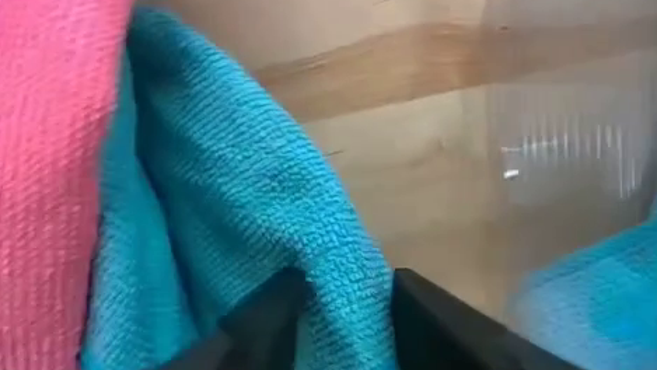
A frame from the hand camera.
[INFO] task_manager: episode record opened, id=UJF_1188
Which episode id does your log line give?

The log line gives the episode id UJF_1188.

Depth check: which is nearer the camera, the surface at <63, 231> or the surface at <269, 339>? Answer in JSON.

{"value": "surface at <269, 339>"}

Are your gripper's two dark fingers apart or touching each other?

Apart

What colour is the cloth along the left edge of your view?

The cloth along the left edge is pink.

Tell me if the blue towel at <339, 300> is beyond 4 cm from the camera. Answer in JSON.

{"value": true}

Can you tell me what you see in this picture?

I see pink and blue cloths on a wooden surface, with a clear ridged plastic item at the right and my dark gripper fingers at the bottom.

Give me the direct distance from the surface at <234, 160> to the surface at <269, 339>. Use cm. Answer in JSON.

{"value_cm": 5.5}

